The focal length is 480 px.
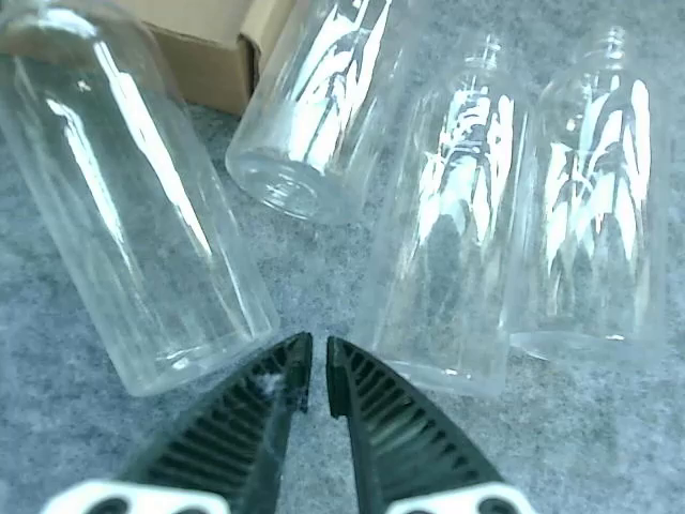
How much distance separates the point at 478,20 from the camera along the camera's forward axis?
0.622 feet

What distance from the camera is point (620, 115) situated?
0.185m

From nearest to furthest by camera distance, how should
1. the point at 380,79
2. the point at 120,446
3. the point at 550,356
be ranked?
the point at 120,446 → the point at 550,356 → the point at 380,79

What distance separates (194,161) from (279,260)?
0.145ft

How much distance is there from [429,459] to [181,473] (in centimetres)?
4.3

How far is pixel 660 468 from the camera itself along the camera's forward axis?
0.151 metres

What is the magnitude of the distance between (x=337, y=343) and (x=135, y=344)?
6.3cm

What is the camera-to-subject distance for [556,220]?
169 millimetres

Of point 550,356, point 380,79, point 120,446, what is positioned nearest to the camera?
point 120,446

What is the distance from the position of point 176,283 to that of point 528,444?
11.9 cm

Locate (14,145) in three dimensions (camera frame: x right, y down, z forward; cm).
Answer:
(-10.8, -3.6, 15.4)

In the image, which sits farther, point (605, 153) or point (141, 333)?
point (605, 153)

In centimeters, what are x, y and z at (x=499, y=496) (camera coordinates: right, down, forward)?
(2.2, 3.6, 7.3)

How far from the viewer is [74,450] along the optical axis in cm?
13.4

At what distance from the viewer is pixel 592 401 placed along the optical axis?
154 mm

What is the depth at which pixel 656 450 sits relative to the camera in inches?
5.99

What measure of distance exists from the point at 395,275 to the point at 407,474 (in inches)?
3.19

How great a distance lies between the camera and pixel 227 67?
139mm

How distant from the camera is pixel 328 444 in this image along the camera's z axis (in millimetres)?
142

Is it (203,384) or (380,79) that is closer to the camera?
(203,384)

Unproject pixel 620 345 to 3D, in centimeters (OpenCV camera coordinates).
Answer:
(8.8, 2.9, 16.0)

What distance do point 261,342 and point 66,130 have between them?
91mm
